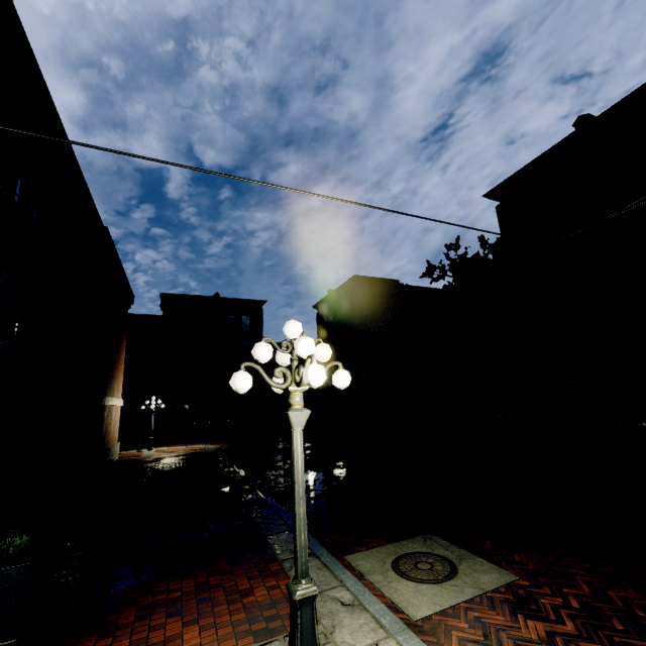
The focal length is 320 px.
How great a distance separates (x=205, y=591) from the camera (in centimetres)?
494

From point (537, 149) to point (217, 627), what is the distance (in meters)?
104

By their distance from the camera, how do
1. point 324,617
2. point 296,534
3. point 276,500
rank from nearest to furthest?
point 296,534 < point 324,617 < point 276,500

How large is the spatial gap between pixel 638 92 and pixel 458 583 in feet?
66.6

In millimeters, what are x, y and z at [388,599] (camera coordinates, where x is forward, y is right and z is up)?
(4672, 942, -3993)

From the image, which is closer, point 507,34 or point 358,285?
point 358,285

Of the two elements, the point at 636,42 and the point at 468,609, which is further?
the point at 636,42

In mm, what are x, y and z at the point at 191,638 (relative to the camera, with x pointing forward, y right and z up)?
(3953, -1612, -3860)

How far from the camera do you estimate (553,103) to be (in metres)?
74.2

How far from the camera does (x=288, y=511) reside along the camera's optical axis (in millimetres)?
8727

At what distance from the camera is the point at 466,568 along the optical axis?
5.33m

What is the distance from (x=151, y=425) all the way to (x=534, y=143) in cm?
10004

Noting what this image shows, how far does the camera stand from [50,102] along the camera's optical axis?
288 inches

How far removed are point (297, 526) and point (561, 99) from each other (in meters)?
103

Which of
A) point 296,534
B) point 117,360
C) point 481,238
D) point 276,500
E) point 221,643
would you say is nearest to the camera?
point 296,534

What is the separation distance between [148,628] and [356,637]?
271 centimetres

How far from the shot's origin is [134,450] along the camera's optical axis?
22875mm

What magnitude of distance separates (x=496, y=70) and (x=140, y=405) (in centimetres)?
10491

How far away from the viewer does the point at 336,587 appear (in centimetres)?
479

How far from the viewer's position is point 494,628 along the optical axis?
399 centimetres

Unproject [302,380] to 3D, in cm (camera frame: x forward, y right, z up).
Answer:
(359, -23, -63)

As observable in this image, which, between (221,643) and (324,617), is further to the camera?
(324,617)

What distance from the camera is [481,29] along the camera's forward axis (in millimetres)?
78000
